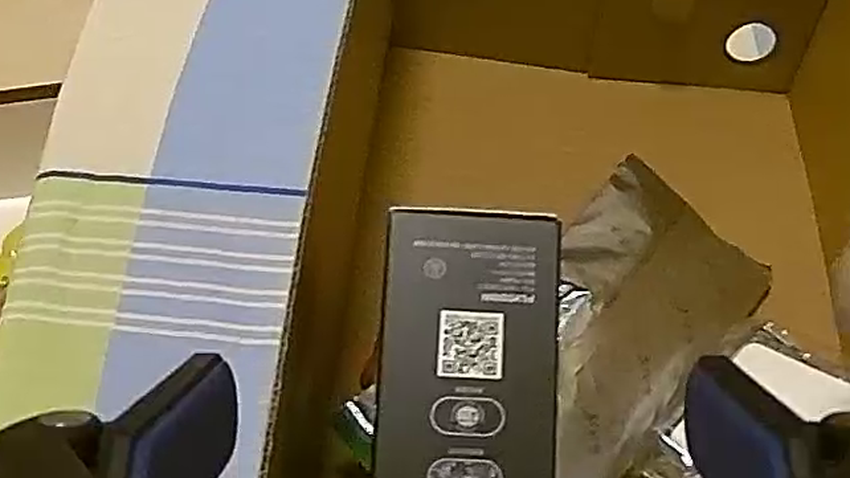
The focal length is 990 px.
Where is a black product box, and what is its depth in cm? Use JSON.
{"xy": [465, 427], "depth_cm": 22.7}
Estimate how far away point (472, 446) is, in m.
0.226
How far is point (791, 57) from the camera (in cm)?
47.3
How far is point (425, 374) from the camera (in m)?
0.231
